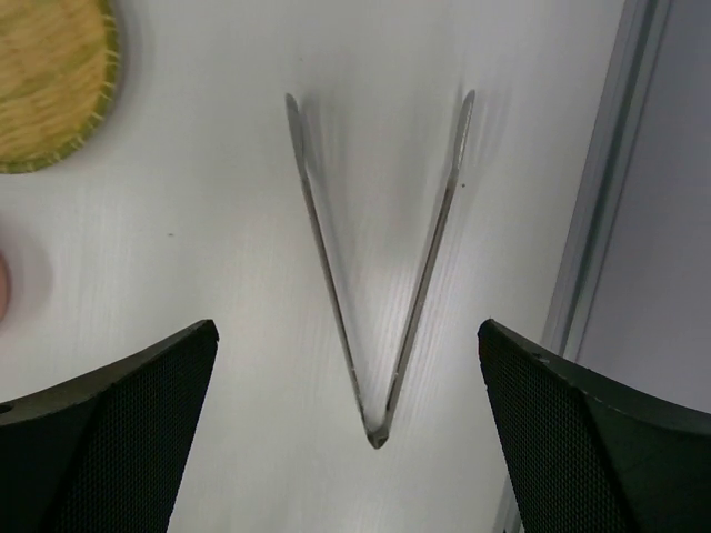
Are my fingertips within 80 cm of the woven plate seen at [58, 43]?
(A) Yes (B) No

A

